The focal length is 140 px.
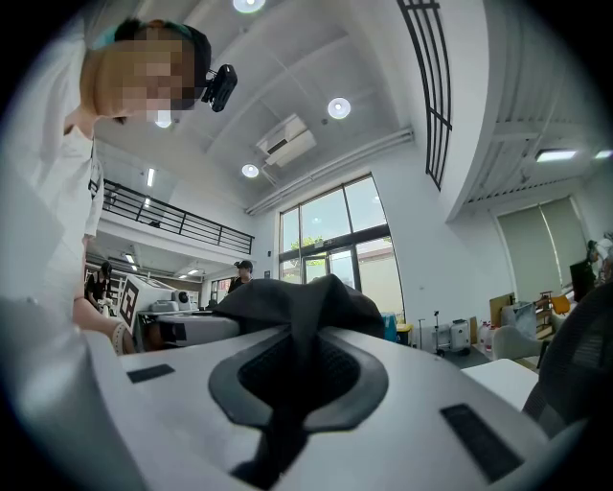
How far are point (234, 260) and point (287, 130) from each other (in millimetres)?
4046

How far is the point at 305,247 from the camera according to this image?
415.6cm

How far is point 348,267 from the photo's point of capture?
3403 mm

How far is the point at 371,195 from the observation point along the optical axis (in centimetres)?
341.8

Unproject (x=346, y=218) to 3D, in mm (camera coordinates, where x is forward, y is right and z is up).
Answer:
(3689, 1050, 901)

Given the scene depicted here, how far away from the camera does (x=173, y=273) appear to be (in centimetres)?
560.1

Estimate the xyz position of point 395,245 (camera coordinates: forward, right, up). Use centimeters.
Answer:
(267.5, 180.2, 14.8)

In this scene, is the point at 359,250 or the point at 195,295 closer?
the point at 359,250

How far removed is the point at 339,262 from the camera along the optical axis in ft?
11.696

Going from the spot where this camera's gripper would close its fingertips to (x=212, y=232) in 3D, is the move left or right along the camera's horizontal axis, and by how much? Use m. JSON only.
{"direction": "left", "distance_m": 2.957}

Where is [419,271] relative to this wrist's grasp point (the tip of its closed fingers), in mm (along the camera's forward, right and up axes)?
(2186, 2108, -312)

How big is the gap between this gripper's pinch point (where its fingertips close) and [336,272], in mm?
3548

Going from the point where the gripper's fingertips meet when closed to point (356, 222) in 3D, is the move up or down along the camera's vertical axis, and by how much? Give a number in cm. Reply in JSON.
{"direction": "up", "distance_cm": 81.7}

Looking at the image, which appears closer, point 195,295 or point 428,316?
point 428,316

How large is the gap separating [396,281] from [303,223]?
305.8 cm

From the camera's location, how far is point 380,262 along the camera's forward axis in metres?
2.988

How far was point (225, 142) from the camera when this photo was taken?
3.399 m

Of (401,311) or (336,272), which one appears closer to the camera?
(401,311)

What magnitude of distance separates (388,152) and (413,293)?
11.493ft

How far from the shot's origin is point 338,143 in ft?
12.243

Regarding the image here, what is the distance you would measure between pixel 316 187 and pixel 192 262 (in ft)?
16.381

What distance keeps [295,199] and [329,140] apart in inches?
83.15

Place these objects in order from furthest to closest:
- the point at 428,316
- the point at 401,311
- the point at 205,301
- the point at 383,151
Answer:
the point at 205,301, the point at 383,151, the point at 401,311, the point at 428,316

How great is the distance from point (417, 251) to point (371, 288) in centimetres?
121.8

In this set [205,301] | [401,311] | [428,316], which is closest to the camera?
[428,316]

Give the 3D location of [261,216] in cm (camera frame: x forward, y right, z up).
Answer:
(546.0, -175.3, 141.7)

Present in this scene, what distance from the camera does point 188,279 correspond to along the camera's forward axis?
642.9 cm
